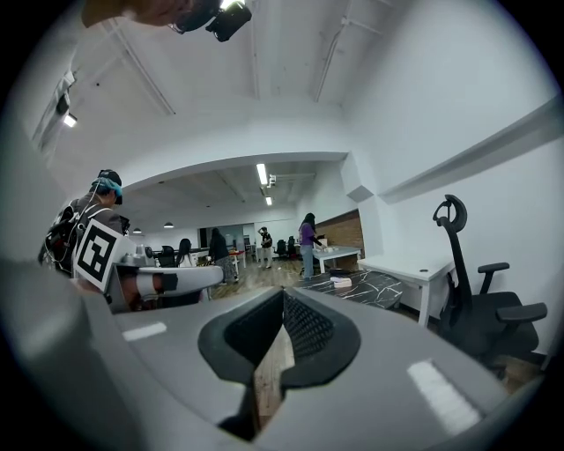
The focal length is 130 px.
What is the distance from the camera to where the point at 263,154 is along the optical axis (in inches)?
59.46

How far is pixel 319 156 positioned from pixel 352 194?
69.4 centimetres

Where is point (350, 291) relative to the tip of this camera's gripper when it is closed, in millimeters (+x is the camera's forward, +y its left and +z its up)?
(651, -414, -389)

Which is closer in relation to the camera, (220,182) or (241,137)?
(241,137)

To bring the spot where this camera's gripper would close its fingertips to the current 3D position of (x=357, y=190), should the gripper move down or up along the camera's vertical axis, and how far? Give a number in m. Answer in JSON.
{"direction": "up", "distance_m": 0.471}

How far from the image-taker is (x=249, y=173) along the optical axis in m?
4.088

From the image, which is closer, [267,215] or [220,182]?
[220,182]

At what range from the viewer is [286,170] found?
3932mm

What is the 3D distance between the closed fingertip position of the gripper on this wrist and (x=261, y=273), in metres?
4.452

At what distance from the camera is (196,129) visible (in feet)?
4.844

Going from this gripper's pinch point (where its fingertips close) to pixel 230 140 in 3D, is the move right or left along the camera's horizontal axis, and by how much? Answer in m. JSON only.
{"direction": "left", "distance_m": 0.728}

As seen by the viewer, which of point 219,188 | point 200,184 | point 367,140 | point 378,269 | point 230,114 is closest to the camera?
point 378,269

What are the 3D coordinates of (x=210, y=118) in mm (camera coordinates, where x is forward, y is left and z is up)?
(1506, 1134, 1539)

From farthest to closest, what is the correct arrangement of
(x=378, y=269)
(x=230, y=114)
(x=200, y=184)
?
(x=200, y=184), (x=230, y=114), (x=378, y=269)

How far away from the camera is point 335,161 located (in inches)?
95.40

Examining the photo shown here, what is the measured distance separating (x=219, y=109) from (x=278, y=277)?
3.940 m

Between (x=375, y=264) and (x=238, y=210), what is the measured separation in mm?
5662

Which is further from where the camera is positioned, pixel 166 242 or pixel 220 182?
pixel 166 242

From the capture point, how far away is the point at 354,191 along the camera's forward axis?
1652 millimetres

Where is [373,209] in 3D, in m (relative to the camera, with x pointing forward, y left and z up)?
(1.505, -1.083, 0.170)

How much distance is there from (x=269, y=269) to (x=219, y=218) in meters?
3.161

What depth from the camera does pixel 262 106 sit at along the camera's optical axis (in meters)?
1.587

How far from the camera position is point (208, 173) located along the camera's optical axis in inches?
142.65

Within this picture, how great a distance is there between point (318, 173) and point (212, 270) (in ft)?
11.974

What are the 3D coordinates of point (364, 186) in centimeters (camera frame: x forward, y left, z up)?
(145.7, -93.7, 44.2)

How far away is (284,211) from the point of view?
603.3cm

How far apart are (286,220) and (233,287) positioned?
3703 millimetres
